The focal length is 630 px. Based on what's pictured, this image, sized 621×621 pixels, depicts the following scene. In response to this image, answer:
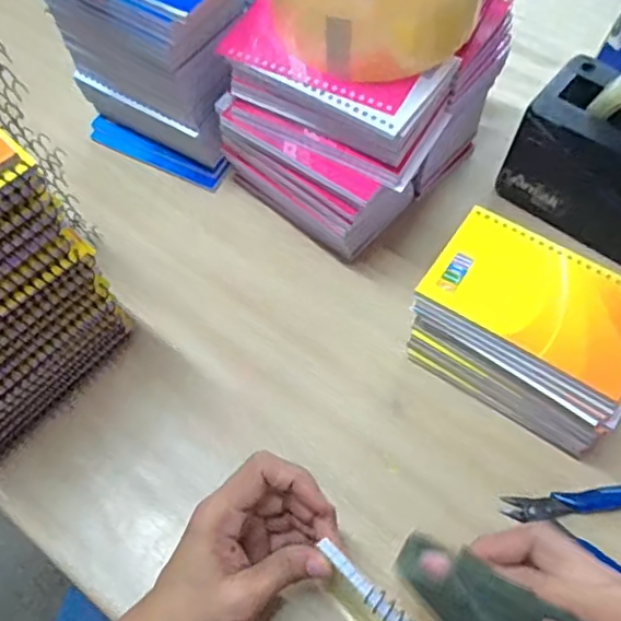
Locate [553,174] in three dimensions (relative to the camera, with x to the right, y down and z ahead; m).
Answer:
(0.190, -0.106, 0.516)

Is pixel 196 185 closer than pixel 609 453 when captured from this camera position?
No

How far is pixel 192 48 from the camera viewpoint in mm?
462

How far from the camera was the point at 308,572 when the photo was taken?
0.343m

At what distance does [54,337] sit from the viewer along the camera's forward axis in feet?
1.326

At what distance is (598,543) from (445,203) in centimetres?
29.5

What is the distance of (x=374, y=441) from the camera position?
17.86 inches

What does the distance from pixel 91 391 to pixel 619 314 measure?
36.6 cm

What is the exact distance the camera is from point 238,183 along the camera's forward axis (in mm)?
576

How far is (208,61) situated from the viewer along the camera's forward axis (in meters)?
0.479

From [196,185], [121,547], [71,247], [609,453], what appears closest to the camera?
[71,247]

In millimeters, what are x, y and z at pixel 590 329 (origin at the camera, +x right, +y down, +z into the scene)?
(173, 12, 406)

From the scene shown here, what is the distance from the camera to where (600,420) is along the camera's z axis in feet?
1.320

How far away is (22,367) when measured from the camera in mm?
394

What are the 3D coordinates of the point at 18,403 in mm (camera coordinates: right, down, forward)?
(-199, 64, 412)

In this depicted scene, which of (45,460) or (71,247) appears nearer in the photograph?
(71,247)

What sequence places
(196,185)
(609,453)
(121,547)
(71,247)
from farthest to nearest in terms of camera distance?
(196,185), (609,453), (121,547), (71,247)

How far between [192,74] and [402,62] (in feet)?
0.519

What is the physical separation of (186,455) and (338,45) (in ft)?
0.952

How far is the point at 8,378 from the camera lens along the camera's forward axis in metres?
0.391

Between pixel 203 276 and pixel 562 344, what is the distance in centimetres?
27.4

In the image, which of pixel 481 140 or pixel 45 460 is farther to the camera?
pixel 481 140

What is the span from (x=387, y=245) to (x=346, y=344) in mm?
106
